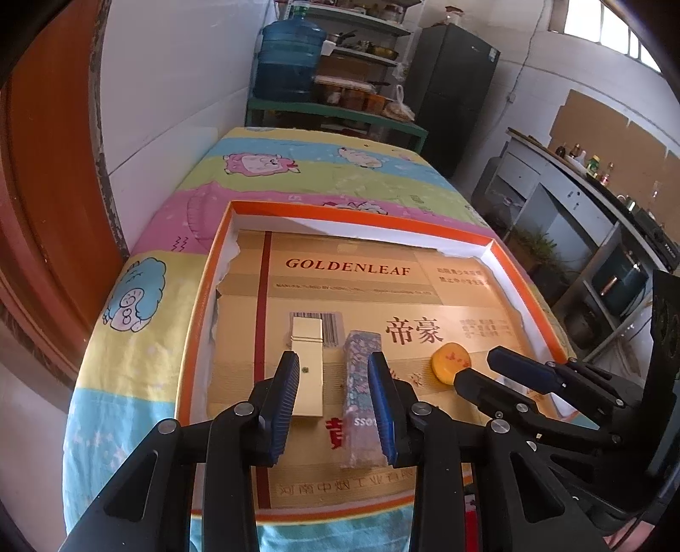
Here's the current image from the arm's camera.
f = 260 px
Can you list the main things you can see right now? Shallow box, small items, patterned cloth, water jug, fridge, kitchen counter
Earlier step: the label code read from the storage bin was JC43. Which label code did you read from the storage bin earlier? JC43
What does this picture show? My black gripper fingers are over a shallow orange-edged box holding a few small items, set on a colorful cloth in a kitchen.
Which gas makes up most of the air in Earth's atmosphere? Nitrogen
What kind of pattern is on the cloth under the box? It has colored bands with cartoon characters printed on them.
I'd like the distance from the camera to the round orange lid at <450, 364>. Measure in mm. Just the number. 163
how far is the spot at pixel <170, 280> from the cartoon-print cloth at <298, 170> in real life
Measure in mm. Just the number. 262
